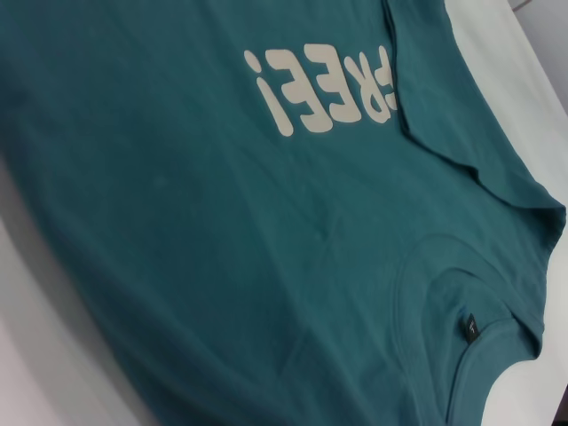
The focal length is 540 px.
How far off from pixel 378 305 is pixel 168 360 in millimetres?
135

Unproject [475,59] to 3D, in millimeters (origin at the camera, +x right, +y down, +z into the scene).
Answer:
(207, -165, 572)

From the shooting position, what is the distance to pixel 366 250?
0.29 metres

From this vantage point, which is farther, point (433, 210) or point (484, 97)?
point (484, 97)

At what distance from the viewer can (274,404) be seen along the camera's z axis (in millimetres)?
206

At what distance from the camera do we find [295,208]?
265mm

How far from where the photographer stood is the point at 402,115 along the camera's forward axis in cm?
39.4

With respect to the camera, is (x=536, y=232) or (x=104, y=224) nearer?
(x=104, y=224)

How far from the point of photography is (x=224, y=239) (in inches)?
8.65

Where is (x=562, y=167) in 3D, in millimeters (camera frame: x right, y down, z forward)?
(335, -58, 644)

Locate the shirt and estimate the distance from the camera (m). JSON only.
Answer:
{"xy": [177, 223], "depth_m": 0.207}

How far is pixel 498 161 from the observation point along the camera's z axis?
0.49 metres

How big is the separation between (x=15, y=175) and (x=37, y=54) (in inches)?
1.73

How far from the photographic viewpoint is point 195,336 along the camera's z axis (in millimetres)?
192

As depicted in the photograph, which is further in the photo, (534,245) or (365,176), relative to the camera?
(534,245)

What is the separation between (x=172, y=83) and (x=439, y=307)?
203 millimetres

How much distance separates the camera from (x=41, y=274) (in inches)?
6.77

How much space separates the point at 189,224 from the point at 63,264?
51 millimetres
